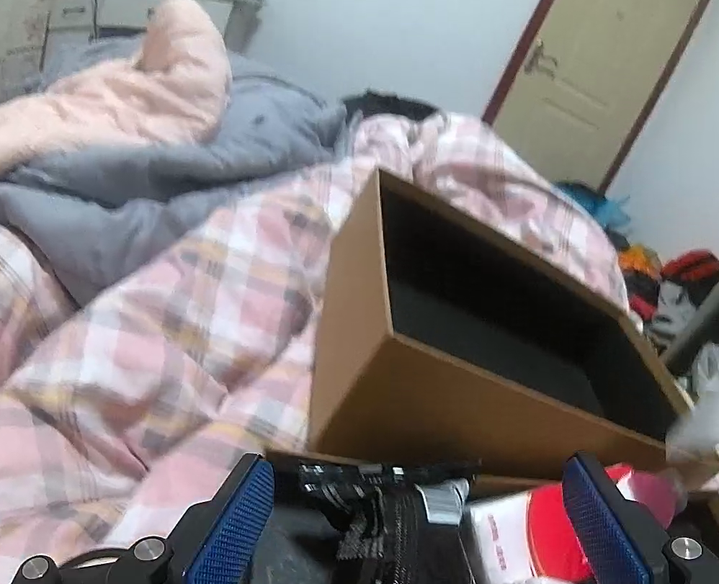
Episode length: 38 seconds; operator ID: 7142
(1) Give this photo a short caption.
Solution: Open box on a messy bed
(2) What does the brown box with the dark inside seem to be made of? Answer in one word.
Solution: Cardboard
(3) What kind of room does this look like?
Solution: A bedroom
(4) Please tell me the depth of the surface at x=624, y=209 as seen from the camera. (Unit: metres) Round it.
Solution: 2.12 meters
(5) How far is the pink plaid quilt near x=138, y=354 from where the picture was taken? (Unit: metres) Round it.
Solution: 0.28 meters
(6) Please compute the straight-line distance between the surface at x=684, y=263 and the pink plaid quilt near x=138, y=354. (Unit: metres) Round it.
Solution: 1.91 meters
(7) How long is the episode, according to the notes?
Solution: 38 seconds
